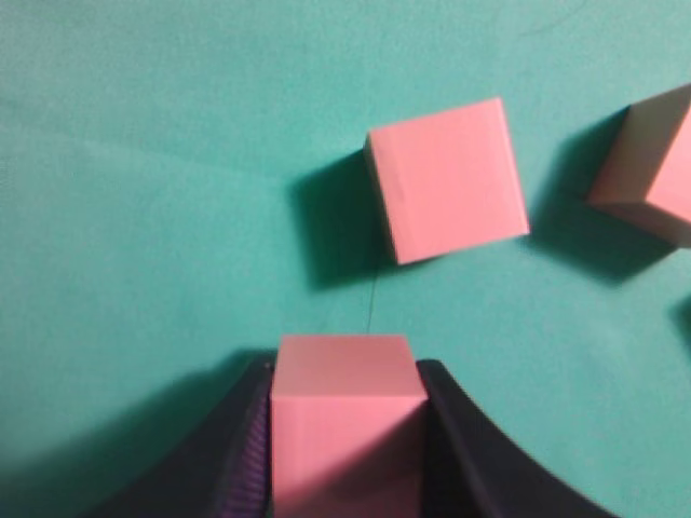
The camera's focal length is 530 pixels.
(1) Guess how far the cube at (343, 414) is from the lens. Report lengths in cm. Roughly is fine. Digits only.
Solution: 10
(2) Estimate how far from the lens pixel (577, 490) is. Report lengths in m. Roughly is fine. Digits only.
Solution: 0.07
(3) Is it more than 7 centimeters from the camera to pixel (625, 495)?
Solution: yes
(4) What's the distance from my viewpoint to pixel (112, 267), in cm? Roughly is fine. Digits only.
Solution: 15
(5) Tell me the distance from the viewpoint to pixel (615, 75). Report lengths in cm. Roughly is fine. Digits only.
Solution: 15
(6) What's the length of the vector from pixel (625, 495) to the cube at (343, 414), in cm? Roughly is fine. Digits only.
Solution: 10
